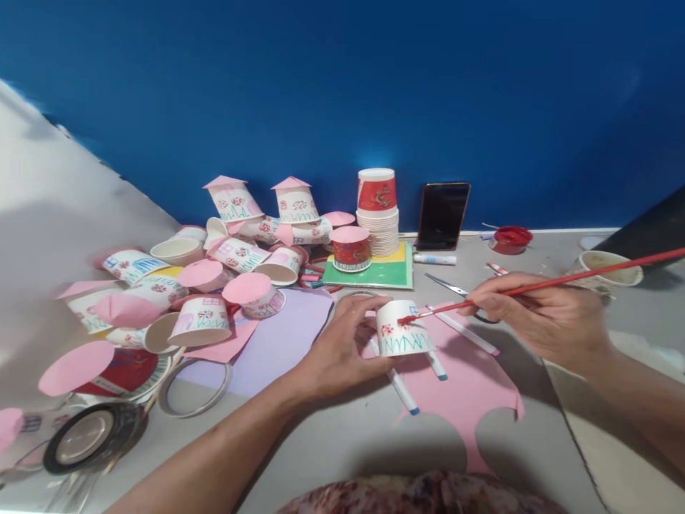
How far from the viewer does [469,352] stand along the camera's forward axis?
28.8 cm

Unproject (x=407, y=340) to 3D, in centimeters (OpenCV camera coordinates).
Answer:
(6.9, 11.7, 23.2)

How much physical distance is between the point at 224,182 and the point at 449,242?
16.92 inches

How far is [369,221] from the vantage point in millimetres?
373

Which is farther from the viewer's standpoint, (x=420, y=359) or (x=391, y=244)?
(x=391, y=244)

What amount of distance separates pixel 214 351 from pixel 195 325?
0.064m

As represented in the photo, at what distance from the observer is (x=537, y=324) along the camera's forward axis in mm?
158

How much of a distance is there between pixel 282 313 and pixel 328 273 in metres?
0.117

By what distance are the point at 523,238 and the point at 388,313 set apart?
342 mm

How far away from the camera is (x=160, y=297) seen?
0.327m

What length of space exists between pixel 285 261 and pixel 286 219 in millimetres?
88

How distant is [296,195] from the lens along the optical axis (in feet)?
1.176

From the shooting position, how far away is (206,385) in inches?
11.84

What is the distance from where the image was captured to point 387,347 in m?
0.237

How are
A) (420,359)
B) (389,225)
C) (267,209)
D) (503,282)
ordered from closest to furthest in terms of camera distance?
(503,282), (420,359), (389,225), (267,209)

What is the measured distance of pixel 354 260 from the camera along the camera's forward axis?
0.382 m

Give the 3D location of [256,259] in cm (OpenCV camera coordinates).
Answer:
(-13.4, 0.6, 37.2)

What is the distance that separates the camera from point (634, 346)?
0.828 feet

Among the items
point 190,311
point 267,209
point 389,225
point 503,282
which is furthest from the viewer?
point 267,209

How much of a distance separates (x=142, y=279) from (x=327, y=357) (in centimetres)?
31.7

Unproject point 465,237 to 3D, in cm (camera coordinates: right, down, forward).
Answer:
(25.9, -5.5, 45.5)

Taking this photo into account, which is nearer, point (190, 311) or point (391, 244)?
point (190, 311)

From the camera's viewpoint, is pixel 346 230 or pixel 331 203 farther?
pixel 331 203
